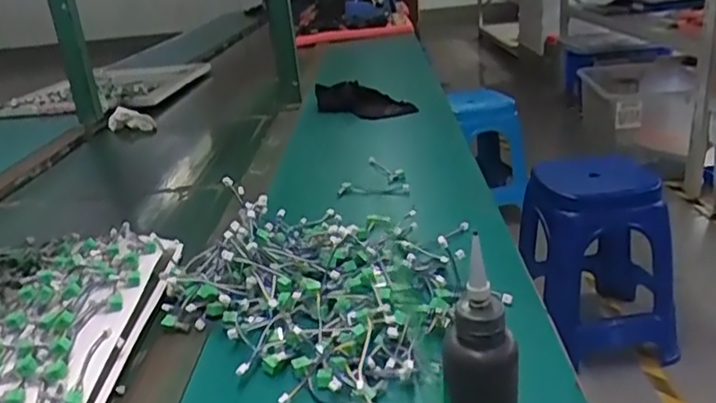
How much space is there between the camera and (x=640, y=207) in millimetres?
1495

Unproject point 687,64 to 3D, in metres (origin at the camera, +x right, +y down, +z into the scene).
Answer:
(1.093, -0.454, 2.077)

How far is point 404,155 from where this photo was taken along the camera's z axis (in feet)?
3.60

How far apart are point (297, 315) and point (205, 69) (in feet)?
5.37

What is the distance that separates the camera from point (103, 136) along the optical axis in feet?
4.71

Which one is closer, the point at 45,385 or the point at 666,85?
the point at 45,385

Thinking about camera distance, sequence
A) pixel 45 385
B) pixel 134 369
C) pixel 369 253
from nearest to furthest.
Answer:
pixel 45 385
pixel 134 369
pixel 369 253

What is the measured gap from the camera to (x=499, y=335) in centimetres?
37.7

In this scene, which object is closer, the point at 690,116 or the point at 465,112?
the point at 690,116

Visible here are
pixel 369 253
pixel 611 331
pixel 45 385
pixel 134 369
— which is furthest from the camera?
pixel 611 331

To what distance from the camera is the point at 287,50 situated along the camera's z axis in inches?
56.84

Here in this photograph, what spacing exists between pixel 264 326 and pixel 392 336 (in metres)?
0.12

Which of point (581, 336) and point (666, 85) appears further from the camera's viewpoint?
point (666, 85)

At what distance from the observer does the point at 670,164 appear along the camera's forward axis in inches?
96.65

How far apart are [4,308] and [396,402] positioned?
363 mm

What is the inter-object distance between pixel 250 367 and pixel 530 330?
240 millimetres

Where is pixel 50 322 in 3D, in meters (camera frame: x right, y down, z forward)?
(-0.263, 0.103, 0.535)

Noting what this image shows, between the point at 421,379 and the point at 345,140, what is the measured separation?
812 mm

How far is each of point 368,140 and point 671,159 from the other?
1.77 m

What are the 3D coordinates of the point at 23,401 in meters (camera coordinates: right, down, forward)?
(-0.246, 0.147, 0.460)

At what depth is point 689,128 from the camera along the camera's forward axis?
7.136ft

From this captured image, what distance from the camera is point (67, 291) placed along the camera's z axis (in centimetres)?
56.9

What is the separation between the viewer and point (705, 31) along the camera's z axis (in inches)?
67.68
